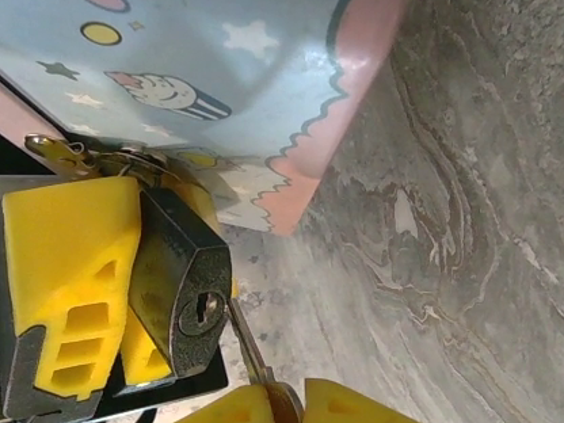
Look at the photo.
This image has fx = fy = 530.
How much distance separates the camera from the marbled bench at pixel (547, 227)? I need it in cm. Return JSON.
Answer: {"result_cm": 11.6}
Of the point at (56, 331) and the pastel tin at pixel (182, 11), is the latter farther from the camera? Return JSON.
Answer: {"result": false}
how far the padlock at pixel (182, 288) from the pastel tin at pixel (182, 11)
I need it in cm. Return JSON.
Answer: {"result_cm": 5.8}
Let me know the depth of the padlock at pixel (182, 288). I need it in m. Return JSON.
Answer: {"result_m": 0.104}
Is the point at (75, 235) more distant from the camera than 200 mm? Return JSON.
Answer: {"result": false}
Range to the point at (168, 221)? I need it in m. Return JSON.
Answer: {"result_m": 0.109}
